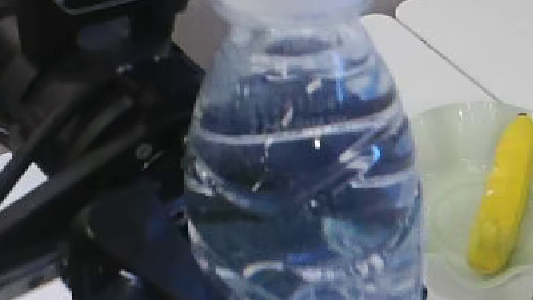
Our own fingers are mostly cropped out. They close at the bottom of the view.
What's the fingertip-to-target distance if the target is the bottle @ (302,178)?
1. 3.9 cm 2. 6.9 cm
2
